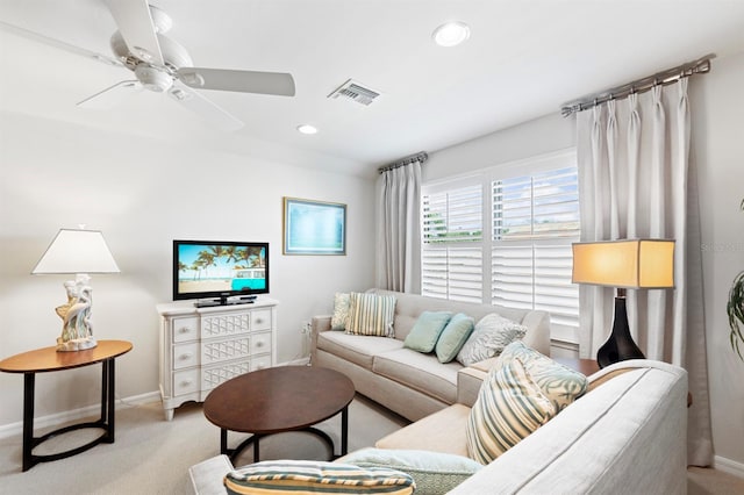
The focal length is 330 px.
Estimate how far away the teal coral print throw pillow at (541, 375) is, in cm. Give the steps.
Endpoints: (510, 343), (578, 398)
Actual size ~ 31.6 cm
Apparent size = sqrt((578 - 510)**2 + (398 - 343)**2) = 87 px
Depth = focal length * actual size / apparent size = 330 * 31.6 / 87 = 119.9 cm
